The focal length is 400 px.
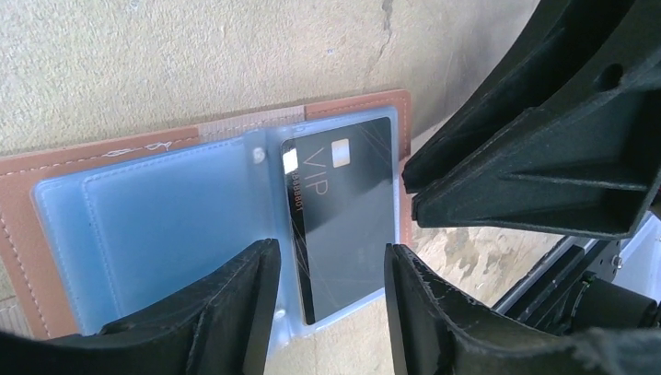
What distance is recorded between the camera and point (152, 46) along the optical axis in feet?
0.411

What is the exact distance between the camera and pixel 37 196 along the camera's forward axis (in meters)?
0.105

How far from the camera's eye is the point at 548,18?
14.4cm

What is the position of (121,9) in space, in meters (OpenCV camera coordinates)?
(-0.061, -0.052, 0.118)

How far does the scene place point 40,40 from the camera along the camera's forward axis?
110mm

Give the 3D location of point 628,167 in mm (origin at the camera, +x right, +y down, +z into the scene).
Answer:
(108, -7, 137)

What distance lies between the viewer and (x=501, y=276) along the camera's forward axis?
30.5cm

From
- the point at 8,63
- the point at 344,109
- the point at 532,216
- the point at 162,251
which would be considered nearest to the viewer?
the point at 8,63

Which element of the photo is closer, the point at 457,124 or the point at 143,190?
the point at 143,190

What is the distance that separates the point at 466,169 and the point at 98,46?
0.411 ft

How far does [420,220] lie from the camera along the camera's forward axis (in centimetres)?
15.7

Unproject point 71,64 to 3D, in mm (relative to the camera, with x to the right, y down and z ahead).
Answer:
(-73, -35, 115)

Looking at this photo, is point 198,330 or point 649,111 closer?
point 198,330

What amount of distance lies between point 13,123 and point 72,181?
0.024 meters

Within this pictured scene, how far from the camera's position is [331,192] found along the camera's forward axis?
0.547ft

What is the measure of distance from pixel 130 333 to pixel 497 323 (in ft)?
0.212

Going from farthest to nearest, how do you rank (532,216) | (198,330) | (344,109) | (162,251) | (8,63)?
(344,109) → (532,216) → (162,251) → (8,63) → (198,330)

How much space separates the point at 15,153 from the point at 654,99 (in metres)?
0.193

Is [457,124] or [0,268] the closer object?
[0,268]

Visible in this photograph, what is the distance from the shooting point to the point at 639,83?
113 millimetres

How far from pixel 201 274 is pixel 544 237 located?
30.3 centimetres

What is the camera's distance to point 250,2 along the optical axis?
0.139 meters

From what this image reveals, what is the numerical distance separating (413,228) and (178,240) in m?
0.134
